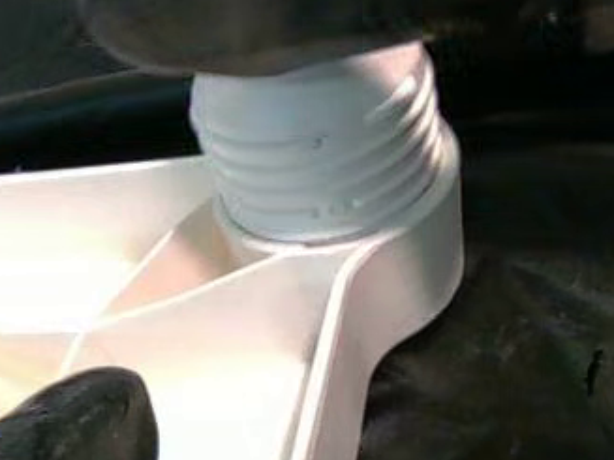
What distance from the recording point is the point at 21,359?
151 mm

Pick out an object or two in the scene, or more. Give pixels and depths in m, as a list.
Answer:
- socket (419, 258): 0.156 m

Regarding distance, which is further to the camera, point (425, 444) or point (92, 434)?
point (425, 444)

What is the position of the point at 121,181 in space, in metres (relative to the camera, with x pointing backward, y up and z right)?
(-0.181, 0.011, -0.043)

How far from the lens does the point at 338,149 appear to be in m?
0.137

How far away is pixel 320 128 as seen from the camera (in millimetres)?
135

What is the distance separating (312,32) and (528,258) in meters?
0.096

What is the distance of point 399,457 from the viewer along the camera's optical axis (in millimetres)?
150

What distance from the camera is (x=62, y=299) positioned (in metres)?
0.188

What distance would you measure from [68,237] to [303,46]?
0.110 m

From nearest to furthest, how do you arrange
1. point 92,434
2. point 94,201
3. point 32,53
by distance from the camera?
point 92,434 → point 94,201 → point 32,53

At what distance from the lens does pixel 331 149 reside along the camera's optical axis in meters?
0.137

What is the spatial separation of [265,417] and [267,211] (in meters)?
0.042

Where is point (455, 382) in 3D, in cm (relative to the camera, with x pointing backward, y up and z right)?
(-16.0, -3.2, 3.1)

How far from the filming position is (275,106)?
13.3 cm

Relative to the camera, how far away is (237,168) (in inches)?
5.68

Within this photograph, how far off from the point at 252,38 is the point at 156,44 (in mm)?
14

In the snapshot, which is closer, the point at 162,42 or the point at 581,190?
the point at 162,42
